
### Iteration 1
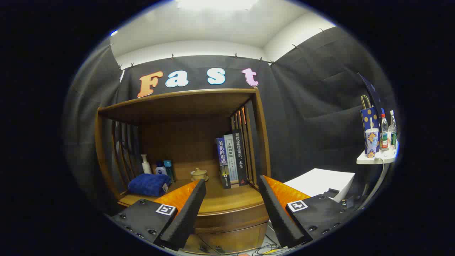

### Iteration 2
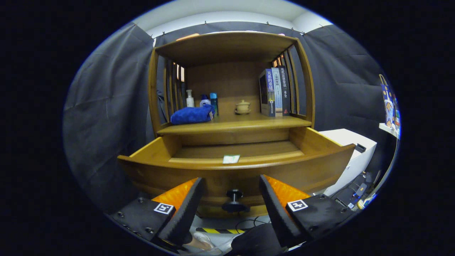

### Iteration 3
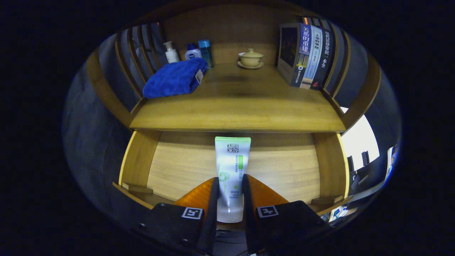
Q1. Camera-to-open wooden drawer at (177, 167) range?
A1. 29.8 centimetres

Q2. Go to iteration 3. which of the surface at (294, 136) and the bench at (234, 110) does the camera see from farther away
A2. the surface at (294, 136)

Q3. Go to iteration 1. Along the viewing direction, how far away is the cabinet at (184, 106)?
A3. 41.8 centimetres

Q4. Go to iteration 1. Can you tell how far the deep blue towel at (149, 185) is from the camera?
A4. 36.2 centimetres

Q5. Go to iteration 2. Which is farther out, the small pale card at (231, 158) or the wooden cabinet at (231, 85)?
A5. the wooden cabinet

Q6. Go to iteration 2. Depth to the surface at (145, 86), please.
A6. 78.7 centimetres

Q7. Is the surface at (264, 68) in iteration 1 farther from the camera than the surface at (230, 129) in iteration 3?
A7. yes

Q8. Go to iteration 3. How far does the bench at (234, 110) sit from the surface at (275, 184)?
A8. 23.2 centimetres

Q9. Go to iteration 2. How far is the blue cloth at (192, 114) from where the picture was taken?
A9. 46.8 centimetres

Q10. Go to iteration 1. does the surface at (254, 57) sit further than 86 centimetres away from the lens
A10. yes

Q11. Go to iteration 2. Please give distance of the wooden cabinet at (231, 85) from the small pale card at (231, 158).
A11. 52.0 centimetres

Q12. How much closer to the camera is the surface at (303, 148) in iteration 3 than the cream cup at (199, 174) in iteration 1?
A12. 22.3 centimetres

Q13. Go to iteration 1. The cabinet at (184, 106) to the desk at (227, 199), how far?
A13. 43.2 centimetres

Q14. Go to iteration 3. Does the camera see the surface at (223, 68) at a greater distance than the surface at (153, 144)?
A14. yes

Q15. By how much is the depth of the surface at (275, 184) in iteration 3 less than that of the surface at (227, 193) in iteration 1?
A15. 15.0 centimetres

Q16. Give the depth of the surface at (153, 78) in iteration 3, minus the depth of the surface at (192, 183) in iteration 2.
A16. 14.0 centimetres

